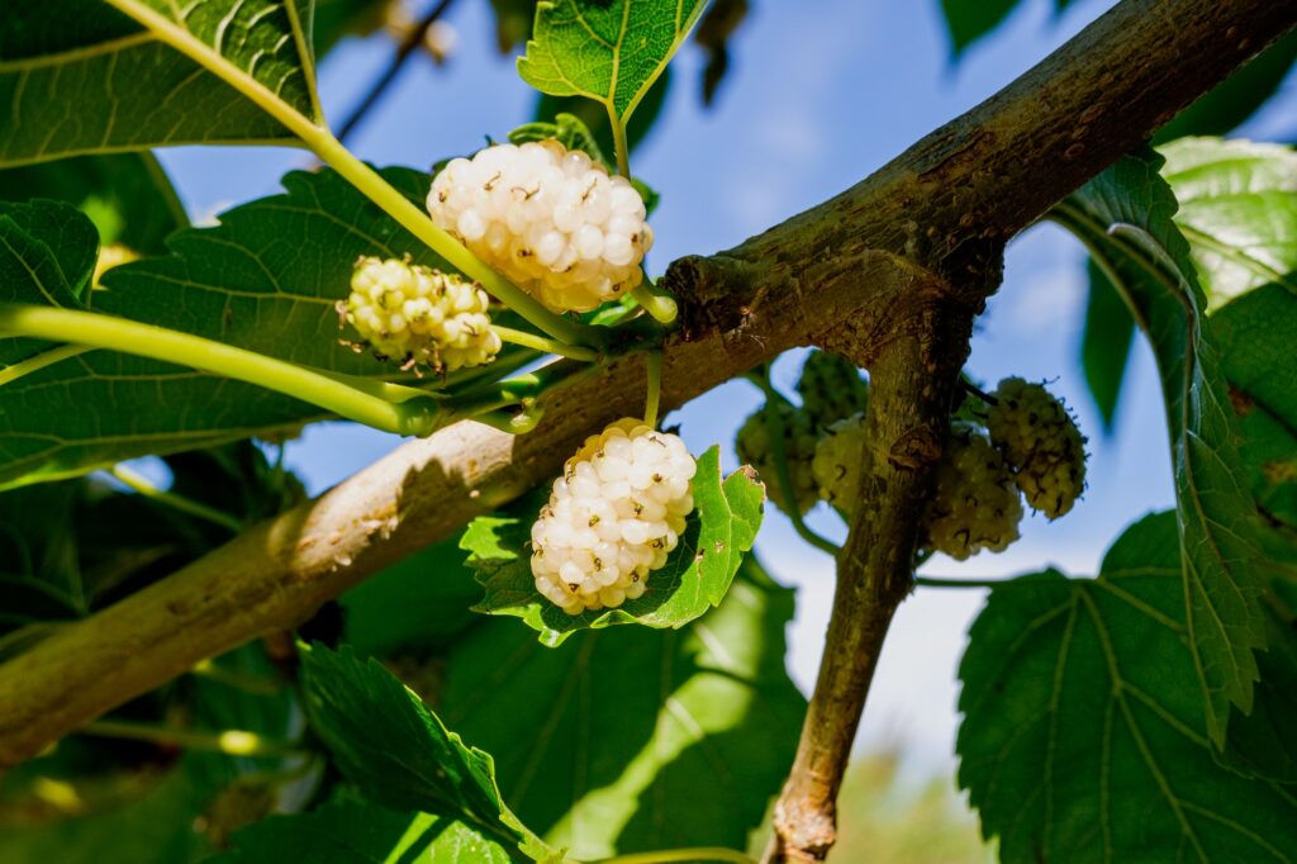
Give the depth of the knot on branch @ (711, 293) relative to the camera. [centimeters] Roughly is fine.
The camera is 18 cm from the knot on branch @ (711, 293).
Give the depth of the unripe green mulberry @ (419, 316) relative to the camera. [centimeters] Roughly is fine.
The camera is 15 cm from the unripe green mulberry @ (419, 316).
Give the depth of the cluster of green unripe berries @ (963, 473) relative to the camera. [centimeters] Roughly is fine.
The camera is 19 cm from the cluster of green unripe berries @ (963, 473).
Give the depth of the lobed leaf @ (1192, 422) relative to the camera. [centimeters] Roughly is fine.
The camera is 19 cm from the lobed leaf @ (1192, 422).
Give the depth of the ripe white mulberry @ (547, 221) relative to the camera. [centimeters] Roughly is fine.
The camera is 16 cm from the ripe white mulberry @ (547, 221).
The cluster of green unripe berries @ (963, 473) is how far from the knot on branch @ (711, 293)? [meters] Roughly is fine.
That's roughly 0.04 m.
